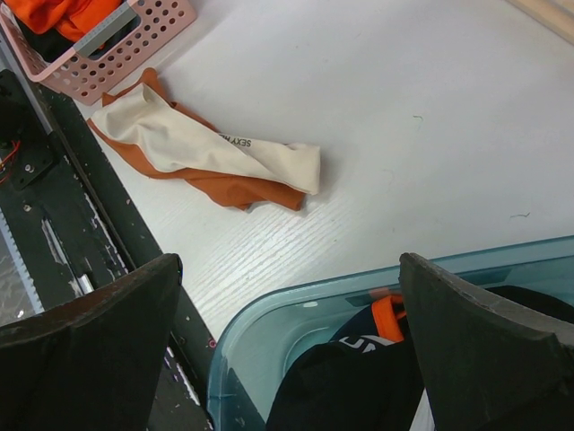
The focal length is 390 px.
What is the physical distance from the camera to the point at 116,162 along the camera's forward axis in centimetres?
49.2

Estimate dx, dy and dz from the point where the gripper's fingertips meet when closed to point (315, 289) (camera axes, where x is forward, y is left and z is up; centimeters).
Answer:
(15.3, -2.2, -4.0)

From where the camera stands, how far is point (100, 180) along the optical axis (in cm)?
50.1

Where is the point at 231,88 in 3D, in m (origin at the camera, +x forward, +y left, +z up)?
(0.469, 0.066, 0.153)

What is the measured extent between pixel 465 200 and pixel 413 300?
0.882 ft

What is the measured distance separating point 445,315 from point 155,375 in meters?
0.090

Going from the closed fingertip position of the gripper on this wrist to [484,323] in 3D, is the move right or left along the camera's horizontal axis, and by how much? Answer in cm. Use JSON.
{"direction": "right", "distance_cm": 4.2}

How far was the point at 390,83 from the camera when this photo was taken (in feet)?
1.359

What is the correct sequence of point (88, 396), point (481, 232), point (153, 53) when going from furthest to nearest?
point (153, 53) → point (481, 232) → point (88, 396)

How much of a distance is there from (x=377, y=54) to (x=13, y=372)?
0.441 meters

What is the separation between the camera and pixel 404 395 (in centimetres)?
25.9

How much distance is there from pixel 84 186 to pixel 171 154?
0.155 m

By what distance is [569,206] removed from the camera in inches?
13.37

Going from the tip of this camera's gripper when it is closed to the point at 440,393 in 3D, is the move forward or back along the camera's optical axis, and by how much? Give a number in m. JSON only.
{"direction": "back", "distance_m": 0.040}

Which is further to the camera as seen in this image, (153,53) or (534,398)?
(153,53)

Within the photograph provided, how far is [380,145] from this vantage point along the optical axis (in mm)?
401

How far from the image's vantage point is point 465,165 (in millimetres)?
373

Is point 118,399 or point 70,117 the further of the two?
point 70,117

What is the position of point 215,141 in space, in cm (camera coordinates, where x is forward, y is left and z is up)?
(40.7, 7.4, 7.8)

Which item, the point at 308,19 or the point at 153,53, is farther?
the point at 153,53

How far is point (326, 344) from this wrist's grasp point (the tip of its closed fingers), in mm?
172

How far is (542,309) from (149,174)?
0.412 metres

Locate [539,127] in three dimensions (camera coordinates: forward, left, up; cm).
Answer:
(36.2, -24.0, 8.4)

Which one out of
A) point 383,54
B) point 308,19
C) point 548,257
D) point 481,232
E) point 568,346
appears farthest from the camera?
point 308,19

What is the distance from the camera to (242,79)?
46.8 centimetres

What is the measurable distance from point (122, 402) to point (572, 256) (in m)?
0.283

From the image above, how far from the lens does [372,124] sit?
409 millimetres
